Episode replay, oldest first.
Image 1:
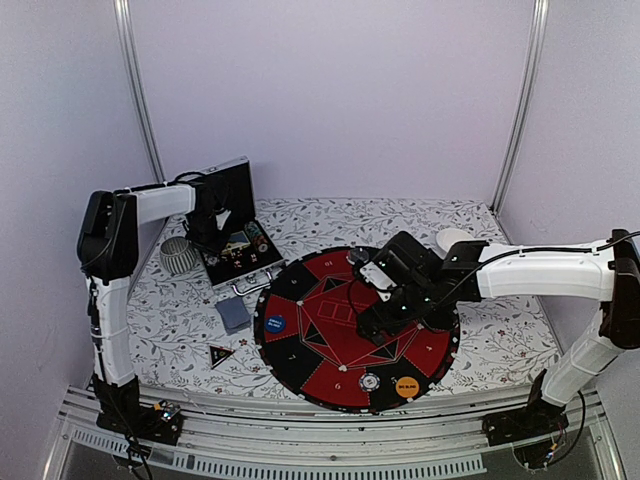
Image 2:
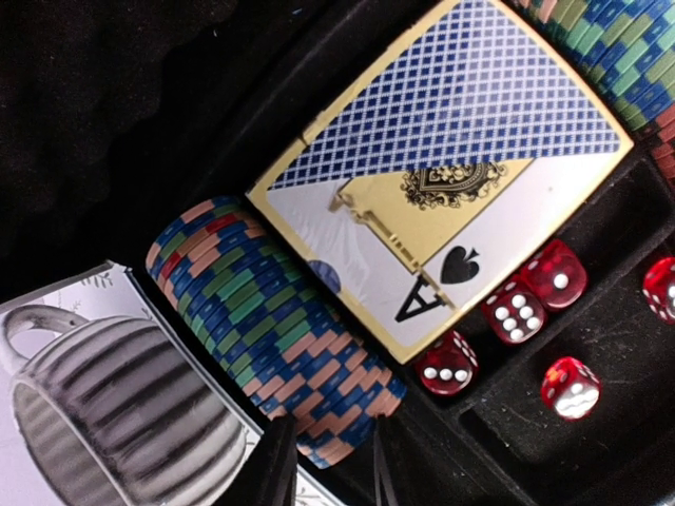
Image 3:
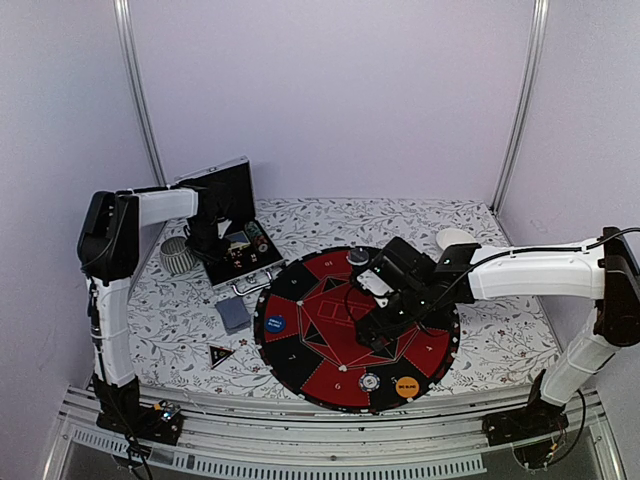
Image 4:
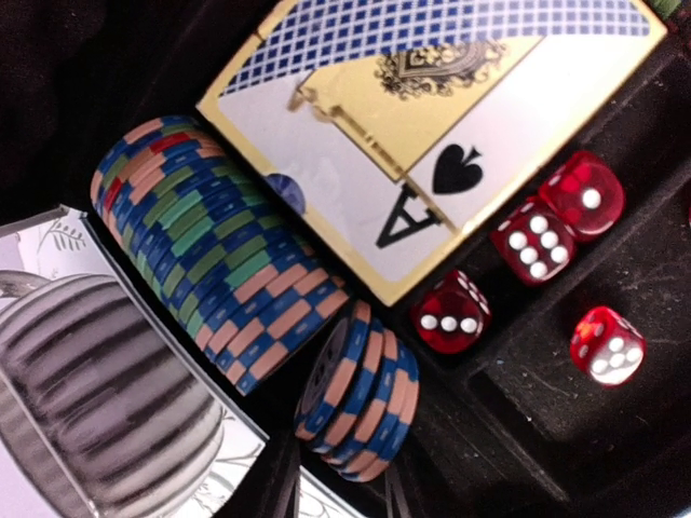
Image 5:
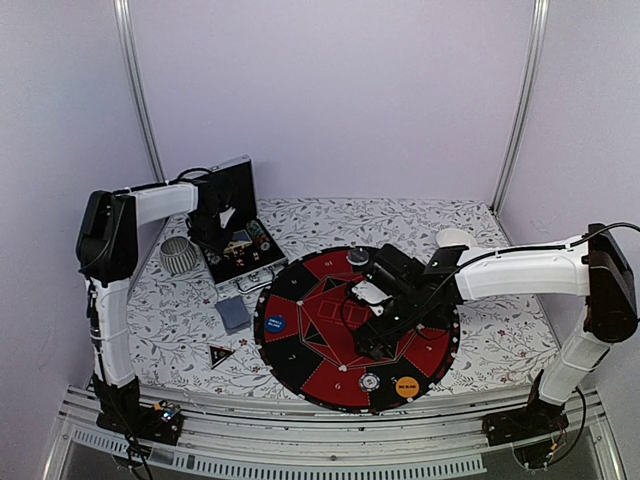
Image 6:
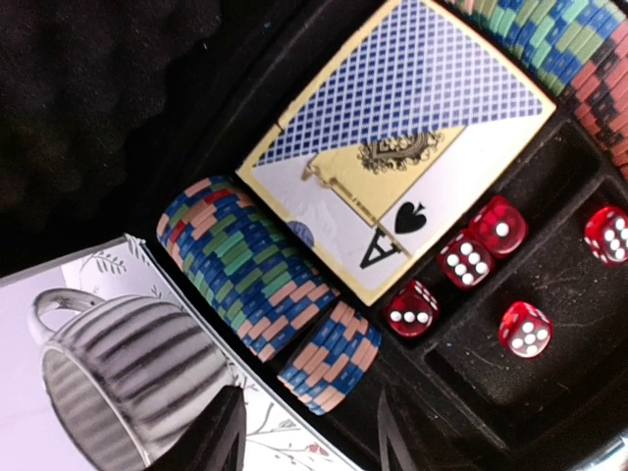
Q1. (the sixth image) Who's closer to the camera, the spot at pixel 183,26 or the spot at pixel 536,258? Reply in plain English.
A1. The spot at pixel 183,26 is in front.

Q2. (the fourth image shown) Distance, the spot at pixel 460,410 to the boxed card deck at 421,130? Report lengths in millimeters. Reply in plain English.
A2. It's about 78 mm.

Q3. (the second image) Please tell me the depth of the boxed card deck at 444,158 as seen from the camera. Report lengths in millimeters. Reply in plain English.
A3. 85 mm, roughly.

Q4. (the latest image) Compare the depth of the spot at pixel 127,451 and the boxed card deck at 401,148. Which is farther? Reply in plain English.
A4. The spot at pixel 127,451, it's more distant.

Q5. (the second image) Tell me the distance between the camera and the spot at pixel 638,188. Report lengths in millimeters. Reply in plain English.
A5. 83 mm or so.

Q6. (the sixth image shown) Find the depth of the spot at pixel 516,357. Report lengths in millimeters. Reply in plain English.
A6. Its depth is about 114 mm.

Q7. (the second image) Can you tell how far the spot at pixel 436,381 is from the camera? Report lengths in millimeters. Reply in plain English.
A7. The depth is 104 mm.

